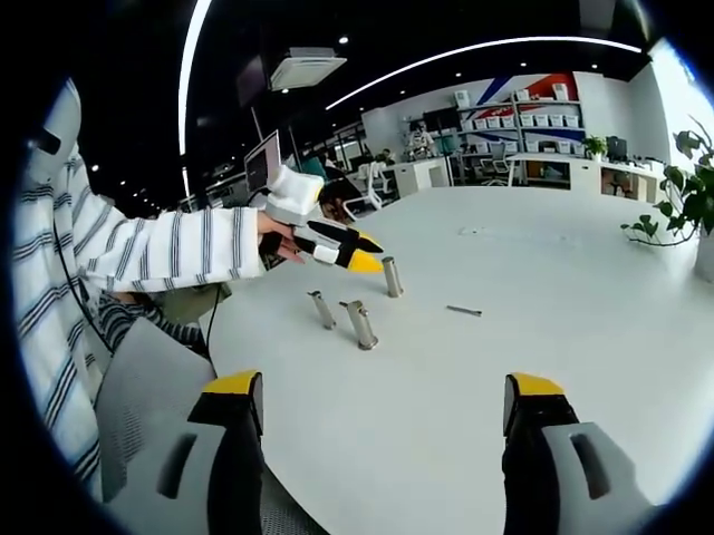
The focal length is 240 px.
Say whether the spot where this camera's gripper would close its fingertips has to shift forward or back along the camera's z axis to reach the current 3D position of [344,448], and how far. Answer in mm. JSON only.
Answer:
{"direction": "forward", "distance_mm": 50}

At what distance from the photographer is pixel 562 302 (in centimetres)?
25.0

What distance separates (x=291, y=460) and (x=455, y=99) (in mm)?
5907

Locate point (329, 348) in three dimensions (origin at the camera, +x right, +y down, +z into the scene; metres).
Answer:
(-0.058, 0.103, 0.310)

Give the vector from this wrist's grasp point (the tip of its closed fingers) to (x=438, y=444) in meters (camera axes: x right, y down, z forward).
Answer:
(0.054, 0.086, 0.034)

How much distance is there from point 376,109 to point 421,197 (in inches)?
212.80

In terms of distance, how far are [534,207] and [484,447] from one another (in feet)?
2.316

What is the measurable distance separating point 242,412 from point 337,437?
0.541 feet

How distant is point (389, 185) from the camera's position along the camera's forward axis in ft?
12.189

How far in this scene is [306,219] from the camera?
30.1 centimetres

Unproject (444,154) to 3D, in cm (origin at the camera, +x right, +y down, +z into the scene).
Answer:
(124.9, -205.1, 357.8)

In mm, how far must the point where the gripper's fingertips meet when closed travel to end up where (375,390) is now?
125

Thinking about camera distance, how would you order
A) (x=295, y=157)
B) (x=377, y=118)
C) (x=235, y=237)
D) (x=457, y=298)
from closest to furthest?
(x=235, y=237), (x=457, y=298), (x=295, y=157), (x=377, y=118)

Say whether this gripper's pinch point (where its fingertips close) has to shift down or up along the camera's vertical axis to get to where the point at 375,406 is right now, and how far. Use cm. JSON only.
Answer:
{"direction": "down", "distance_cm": 7.4}

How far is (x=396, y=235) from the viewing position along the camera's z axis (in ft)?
2.084

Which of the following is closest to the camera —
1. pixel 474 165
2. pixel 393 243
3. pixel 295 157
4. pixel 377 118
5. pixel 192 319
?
pixel 393 243

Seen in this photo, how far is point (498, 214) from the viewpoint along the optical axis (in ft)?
1.981

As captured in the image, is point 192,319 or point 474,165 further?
point 474,165

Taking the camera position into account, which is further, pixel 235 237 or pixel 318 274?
pixel 318 274

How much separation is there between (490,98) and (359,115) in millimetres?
3229

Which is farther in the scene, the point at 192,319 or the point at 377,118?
the point at 377,118

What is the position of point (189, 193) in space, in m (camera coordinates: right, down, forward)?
(-3.881, -1.698, 3.693)

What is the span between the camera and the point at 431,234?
22.94 inches

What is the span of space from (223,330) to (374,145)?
5.957 m

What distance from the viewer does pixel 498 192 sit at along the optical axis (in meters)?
0.826

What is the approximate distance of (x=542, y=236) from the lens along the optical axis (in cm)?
42.5

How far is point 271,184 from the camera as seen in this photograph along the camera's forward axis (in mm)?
267
